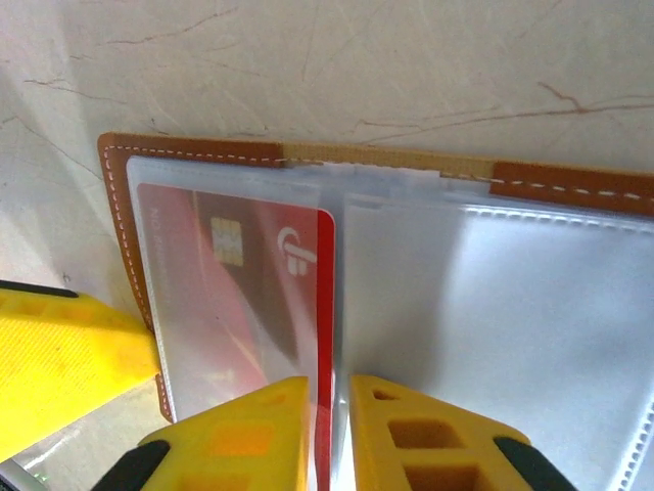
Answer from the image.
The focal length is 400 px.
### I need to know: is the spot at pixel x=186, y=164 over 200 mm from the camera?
Nope.

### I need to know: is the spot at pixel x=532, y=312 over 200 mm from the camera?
Nope.

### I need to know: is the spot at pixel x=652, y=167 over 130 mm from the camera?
Nope.

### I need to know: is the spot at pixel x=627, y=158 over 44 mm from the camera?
Yep.

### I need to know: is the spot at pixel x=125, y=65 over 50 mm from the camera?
Yep.

